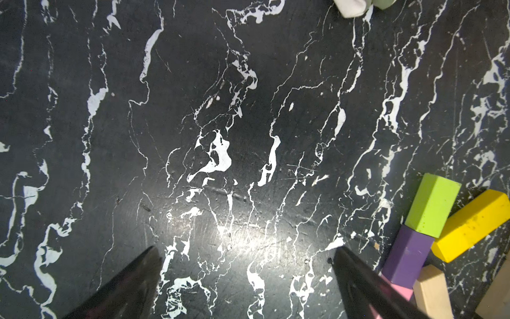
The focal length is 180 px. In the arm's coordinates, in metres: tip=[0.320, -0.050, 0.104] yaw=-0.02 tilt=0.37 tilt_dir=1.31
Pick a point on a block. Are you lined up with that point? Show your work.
Block: at (438, 189)
Spot straight below the gripper: (241, 196)
Offset right in the image ≈ 0.208 m
Offset up in the image ≈ 0.007 m
Image right, in the arm's axes = (cos(yaw), sin(yaw)) = (cos(-0.02), sin(-0.02)) = (1.000, -0.020)
Image up, in the arm's axes = (-sin(yaw), cos(yaw)) = (0.020, 1.000)
Move = offset right × image right + offset up × image up = 0.208 × (1.000, -0.020) + 0.007 × (0.020, 1.000) = (0.208, 0.003) m
Target = tip + move = (0.320, -0.050) + (0.208, 0.003) = (0.528, -0.047) m
Length of the move = √(0.208² + 0.003²) = 0.208 m
Lined up (within 0.02 m)? 0.208 ≥ 0.02, so no
